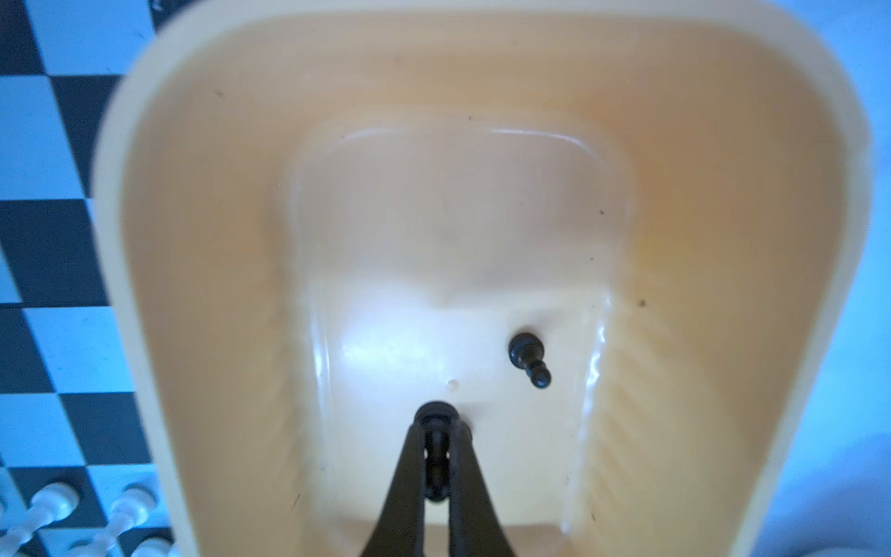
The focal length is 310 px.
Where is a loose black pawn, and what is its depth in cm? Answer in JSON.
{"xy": [529, 359], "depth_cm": 12.9}
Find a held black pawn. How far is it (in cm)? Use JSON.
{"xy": [435, 413], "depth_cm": 9.6}
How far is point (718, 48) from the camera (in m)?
0.060
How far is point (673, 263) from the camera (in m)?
0.107
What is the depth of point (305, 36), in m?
0.061
